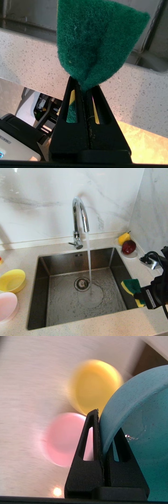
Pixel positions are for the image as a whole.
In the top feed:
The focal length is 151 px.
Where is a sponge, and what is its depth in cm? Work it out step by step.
Pixel: (95, 39)
Edge pixels: (57, 45), (134, 45)
Size in pixels = 134 - 57 = 77 px
Physical size ~ 5.1 cm
Depth = focal length * physical size / size in pixels = 151 * 5.1 / 77 = 10.0 cm
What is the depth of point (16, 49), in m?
0.304
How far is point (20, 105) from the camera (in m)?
1.157
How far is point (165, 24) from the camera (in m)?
0.331
